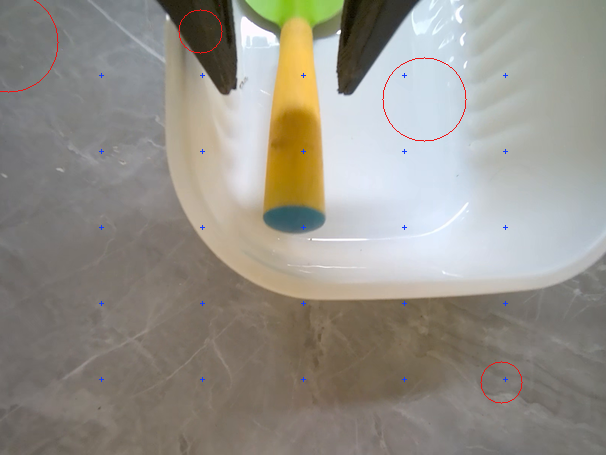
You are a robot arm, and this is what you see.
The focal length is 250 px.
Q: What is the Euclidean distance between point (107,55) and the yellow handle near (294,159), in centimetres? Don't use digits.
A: Thirteen centimetres.
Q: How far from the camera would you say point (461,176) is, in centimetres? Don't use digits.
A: Fifteen centimetres.
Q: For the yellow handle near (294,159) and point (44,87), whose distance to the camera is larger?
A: Point (44,87).
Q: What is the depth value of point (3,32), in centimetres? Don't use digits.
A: Thirteen centimetres.
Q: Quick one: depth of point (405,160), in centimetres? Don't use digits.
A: Fifteen centimetres.
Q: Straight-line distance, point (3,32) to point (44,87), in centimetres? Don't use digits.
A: Four centimetres.
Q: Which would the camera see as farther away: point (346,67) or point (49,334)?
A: Point (49,334).
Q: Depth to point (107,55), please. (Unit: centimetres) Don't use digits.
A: Fourteen centimetres.
